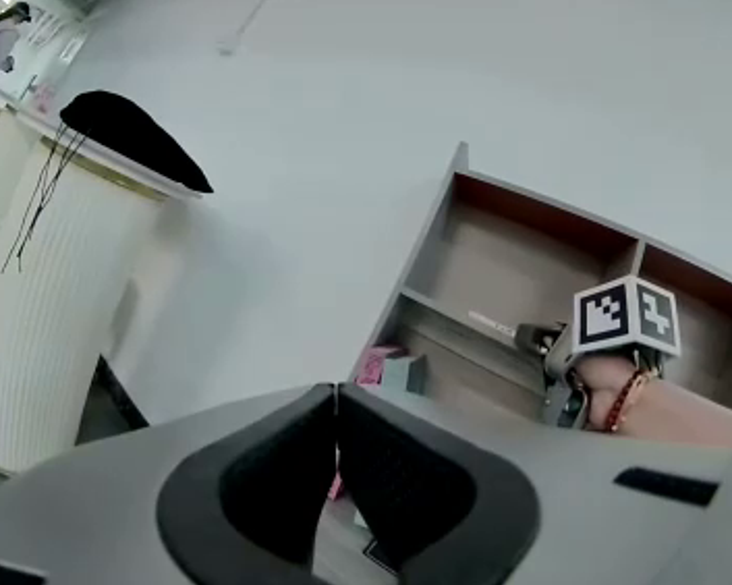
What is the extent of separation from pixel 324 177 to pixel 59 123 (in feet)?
1.81

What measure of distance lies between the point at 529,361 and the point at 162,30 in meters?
2.27

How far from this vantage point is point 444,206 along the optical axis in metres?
0.52

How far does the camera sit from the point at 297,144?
75.6 centimetres

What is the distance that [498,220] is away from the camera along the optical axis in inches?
22.80

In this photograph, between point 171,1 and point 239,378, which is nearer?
point 239,378

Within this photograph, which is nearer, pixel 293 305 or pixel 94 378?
pixel 293 305

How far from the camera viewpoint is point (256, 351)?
28.26 inches

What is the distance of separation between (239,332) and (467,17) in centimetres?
103.6

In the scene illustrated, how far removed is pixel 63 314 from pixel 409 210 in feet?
2.38

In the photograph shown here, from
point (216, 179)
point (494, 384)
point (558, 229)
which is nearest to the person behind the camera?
point (558, 229)

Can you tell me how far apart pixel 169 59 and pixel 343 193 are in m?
1.33

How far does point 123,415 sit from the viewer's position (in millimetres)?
839

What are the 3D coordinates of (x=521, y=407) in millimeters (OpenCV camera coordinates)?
(275, 209, 532)

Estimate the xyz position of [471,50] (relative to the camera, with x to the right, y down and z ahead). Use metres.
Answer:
(0.282, -0.591, 0.628)

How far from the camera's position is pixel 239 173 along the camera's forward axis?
0.81 m

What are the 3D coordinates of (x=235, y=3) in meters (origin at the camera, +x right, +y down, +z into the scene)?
(-0.584, -1.313, 0.985)

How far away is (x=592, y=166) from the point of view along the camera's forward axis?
530 mm

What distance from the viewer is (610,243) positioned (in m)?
0.44

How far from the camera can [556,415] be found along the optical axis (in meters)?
0.31

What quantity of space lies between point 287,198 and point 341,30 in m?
0.59

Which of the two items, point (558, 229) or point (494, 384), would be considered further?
point (494, 384)

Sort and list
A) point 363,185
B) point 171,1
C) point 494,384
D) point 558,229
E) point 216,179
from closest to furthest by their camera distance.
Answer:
point 558,229 < point 494,384 < point 363,185 < point 216,179 < point 171,1
